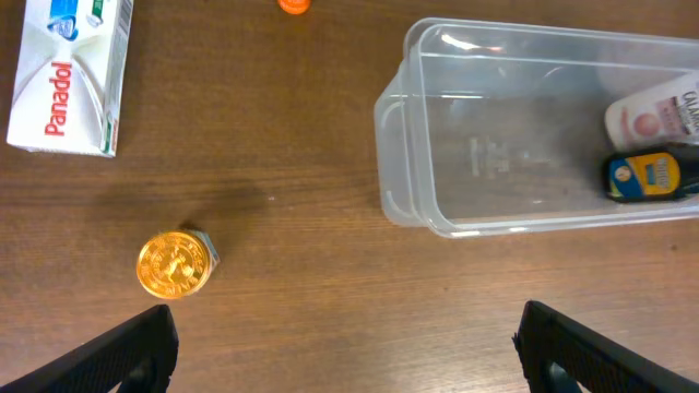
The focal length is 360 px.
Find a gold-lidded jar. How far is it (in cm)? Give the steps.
Pixel: (175, 265)
Endpoints: (161, 232), (191, 294)
Apparent size = sqrt((191 - 161)**2 + (294 - 232)**2) = 69 px
Physical size ~ 4.0 cm
Distance = focal length * physical size / apparent size = 360 * 4.0 / 69 = 20.9 cm
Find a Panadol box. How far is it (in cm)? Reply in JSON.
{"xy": [71, 71], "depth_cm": 22.3}
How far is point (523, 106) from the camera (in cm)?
34.0
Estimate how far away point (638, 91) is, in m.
0.328
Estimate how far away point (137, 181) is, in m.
0.250
